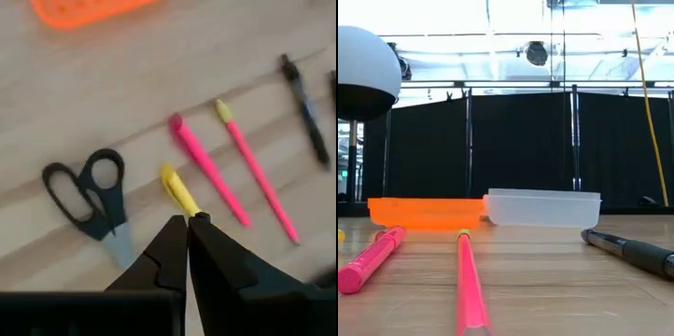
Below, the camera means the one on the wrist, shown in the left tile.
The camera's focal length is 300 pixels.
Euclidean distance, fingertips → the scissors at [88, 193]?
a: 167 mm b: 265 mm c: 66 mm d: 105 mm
a: 167 mm
